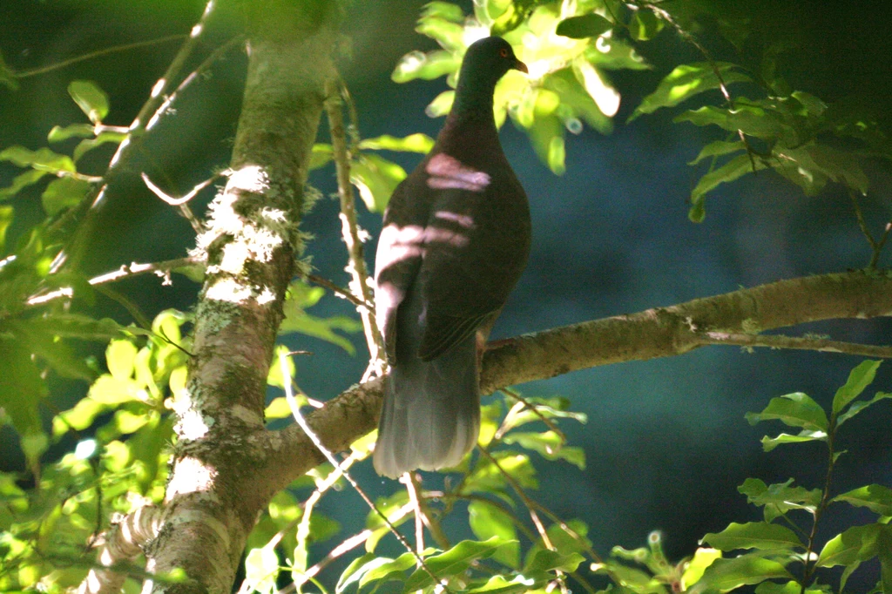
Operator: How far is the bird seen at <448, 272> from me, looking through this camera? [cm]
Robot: About 93.0 cm.
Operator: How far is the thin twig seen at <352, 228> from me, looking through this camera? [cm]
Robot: About 99.1 cm.
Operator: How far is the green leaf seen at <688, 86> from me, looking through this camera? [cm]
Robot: About 83.2 cm.
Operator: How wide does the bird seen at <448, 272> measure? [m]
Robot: About 0.118 m.
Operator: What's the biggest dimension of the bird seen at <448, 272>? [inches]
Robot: About 14.4 in.
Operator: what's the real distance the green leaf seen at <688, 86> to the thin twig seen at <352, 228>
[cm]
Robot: About 32.0 cm.
